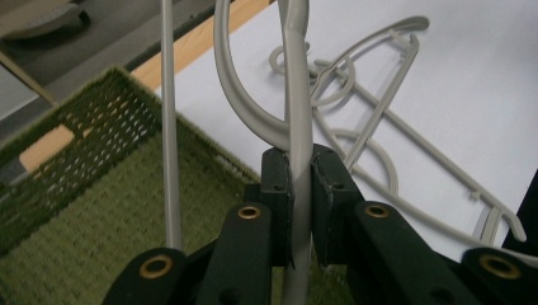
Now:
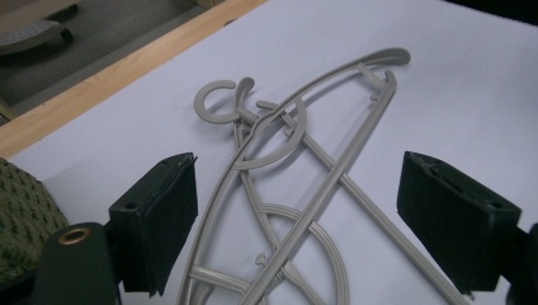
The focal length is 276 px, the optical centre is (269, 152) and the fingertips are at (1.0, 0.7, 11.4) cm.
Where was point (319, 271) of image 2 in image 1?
[375, 168]
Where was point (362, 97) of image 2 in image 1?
[392, 55]
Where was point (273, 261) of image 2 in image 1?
[345, 162]
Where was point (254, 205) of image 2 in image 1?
[325, 130]
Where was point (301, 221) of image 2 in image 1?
[360, 138]
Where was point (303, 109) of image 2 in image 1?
[352, 65]
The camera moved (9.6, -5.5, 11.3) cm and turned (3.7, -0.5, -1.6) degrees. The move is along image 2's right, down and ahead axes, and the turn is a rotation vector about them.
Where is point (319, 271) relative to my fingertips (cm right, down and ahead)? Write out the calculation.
Match in image 1: (375, 168)
Lens distortion: small
Corrected for the turn = (375, 168) rotated by (-3.7, 0.5, 1.6) degrees = (378, 189)
Shift in y = 189 - 271 = -82 px
Pixels from centre = 189 - 152 = 37 px
Depth = (focal length × move down - pixels from centre × move ahead) / shift = (276 × (-5.5) - 37 × 11.3) / (-82) = (-1518 - 418.1) / (-82) = -1936.1 / (-82) = 23.6 cm
Right of the camera = (x - centre x) × depth / focal length = (319 - 269) × 23.6 / 276 = 4.3 cm
Down from the camera = (y - centre y) × depth / focal length = (271 - 152) × 23.6 / 276 = 10.2 cm
Offset = (right, down, depth) - fingertips = (4.3, 10.2, 23.6) - (1.0, 0.7, 11.4) = (3.3, 9.5, 12.2) cm
Is that point where the fingertips would close? no
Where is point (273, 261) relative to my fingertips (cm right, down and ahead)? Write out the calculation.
Match in image 1: (345, 162)
Lens distortion: small
Corrected for the turn = (345, 162) rotated by (-3.7, 0.5, 1.6) degrees = (347, 182)
Shift in y = 182 - 261 = -79 px
Pixels from centre = 182 - 152 = 30 px
Depth = (focal length × move down - pixels from centre × move ahead) / shift = (276 × (-5.5) - 30 × 11.3) / (-79) = (-1518 - 339) / (-79) = -1857 / (-79) = 23.5 cm
Right of the camera = (x - centre x) × depth / focal length = (273 - 269) × 23.5 / 276 = 0.3 cm
Down from the camera = (y - centre y) × depth / focal length = (261 - 152) × 23.5 / 276 = 9.3 cm
Offset = (right, down, depth) - fingertips = (0.3, 9.3, 23.5) - (1.0, 0.7, 11.4) = (-0.7, 8.6, 12.1) cm
Is that point where the fingertips would close? no
